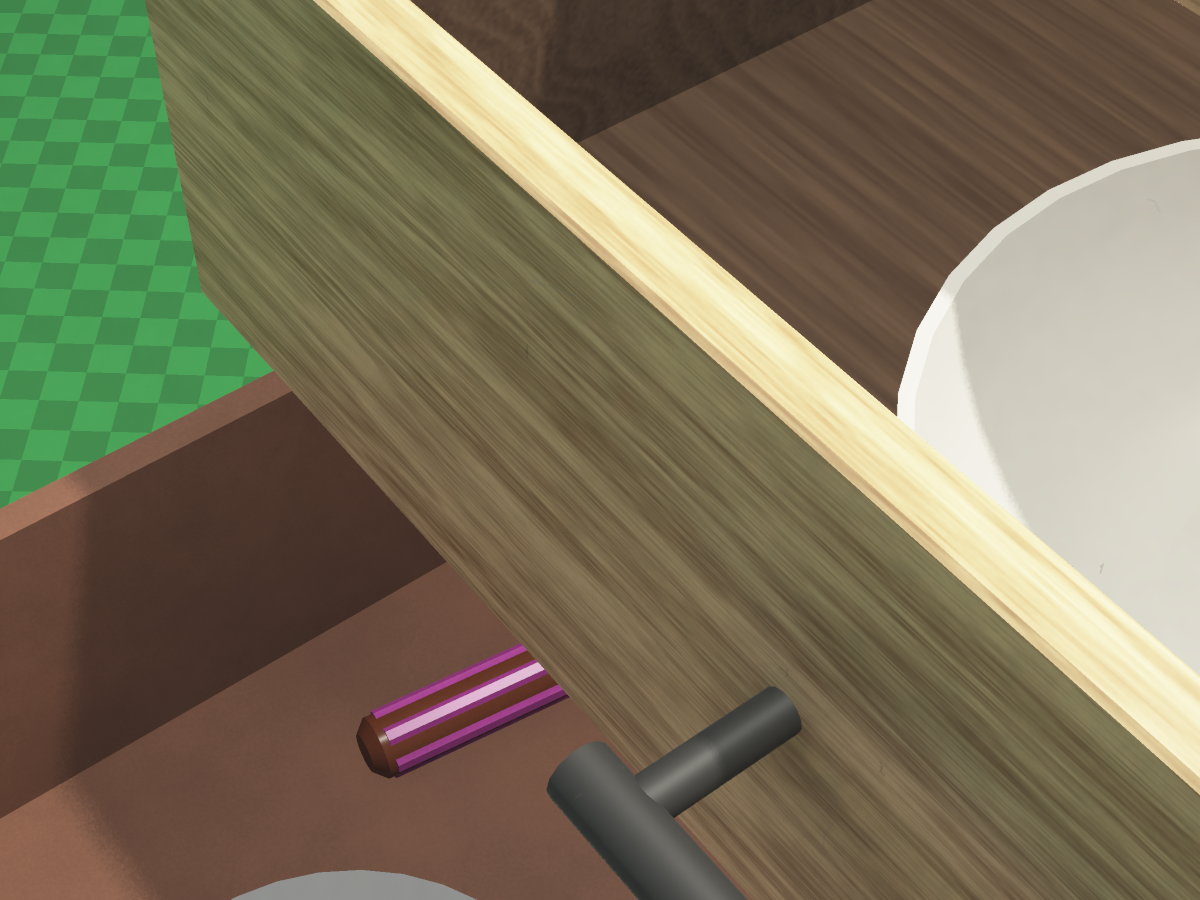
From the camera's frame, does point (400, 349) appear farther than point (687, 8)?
No

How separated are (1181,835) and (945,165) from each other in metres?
0.259

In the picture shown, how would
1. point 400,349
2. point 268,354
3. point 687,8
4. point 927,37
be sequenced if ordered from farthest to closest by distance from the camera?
point 927,37
point 687,8
point 268,354
point 400,349

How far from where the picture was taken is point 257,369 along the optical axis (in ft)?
2.491

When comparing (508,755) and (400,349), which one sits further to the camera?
(508,755)

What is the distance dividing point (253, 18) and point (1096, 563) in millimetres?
182

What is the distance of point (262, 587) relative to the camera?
0.485 metres

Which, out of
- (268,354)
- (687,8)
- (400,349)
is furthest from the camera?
(687,8)

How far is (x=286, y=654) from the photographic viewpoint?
1.669ft

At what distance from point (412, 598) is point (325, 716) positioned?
0.042 metres

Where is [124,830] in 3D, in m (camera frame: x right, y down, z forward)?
(-0.115, 0.092, 0.474)

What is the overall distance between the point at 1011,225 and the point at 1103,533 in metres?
0.061

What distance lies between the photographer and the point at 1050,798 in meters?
0.236

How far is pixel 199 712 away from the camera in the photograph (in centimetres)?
49.7

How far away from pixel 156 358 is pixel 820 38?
0.366m

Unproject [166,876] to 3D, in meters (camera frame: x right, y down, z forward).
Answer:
(-0.103, 0.102, 0.466)

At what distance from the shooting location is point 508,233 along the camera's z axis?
28.5 cm

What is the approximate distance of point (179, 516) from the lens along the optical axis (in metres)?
0.448

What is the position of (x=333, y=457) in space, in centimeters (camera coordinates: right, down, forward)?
(-6.4, 0.2, 47.0)

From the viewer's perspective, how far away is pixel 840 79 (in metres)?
0.472

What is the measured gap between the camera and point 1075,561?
36.4 centimetres

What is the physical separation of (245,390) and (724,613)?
7.57 inches
